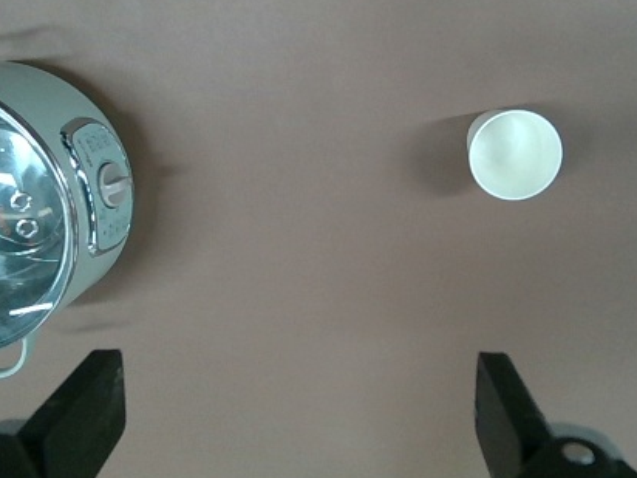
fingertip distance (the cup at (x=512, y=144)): 38.2 centimeters.
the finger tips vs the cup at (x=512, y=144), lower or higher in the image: Lower.
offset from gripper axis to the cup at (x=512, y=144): 15.7 centimeters right and 4.4 centimeters up.
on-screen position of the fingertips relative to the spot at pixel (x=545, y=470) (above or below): Above.
